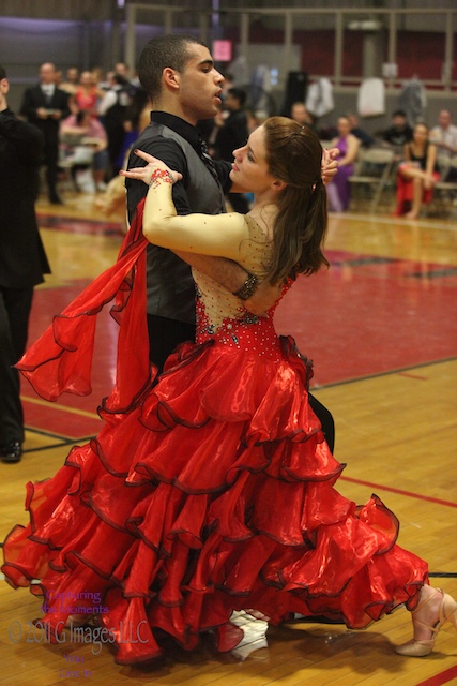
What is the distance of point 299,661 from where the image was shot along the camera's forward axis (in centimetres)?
305

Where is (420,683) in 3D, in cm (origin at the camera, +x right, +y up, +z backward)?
(51, -91, -294)

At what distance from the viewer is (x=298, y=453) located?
121 inches

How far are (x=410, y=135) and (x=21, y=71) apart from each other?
9238 mm

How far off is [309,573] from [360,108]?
16314mm

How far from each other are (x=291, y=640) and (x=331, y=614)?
0.20 m

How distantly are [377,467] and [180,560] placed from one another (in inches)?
79.3

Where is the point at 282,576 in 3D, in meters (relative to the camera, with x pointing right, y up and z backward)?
(0.14, -0.63, -2.99)

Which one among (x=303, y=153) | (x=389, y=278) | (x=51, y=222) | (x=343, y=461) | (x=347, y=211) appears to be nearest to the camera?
(x=303, y=153)

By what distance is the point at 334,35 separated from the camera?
68.7 feet

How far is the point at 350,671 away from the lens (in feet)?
9.86

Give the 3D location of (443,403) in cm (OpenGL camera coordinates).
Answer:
(117, -33, -600)

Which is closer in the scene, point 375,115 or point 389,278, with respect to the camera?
point 389,278

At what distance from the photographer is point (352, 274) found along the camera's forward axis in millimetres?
10148

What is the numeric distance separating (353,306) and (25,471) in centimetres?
448

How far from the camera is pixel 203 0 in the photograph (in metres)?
23.5

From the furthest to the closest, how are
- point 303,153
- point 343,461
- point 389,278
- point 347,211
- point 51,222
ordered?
point 347,211 → point 51,222 → point 389,278 → point 343,461 → point 303,153

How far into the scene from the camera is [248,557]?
9.91 feet

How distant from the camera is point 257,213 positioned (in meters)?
3.10

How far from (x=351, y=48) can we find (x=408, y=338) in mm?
13659

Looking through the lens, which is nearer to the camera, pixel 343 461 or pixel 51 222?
pixel 343 461

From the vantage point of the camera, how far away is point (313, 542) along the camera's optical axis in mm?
3010
